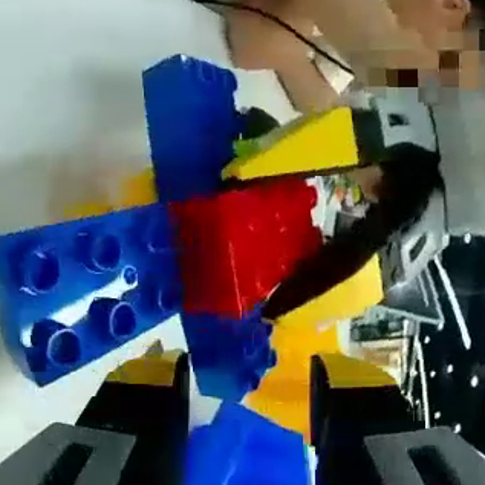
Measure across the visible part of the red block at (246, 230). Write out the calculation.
Physical size ≈ 3.2 cm
Edges: (241, 190), (257, 303)
Apparent size = sqrt((257 - 241)^2 + (303 - 190)^2) = 114 px
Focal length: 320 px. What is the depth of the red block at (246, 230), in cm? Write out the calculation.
Depth = focal length * physical size / apparent size = 320 * 3.2 / 114 = 9.0 cm
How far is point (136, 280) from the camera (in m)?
0.074
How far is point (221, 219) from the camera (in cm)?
8.1
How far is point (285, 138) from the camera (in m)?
0.091
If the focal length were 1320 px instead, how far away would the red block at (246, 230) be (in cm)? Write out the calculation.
Depth = focal length * physical size / apparent size = 1320 * 3.2 / 114 = 37.1 cm
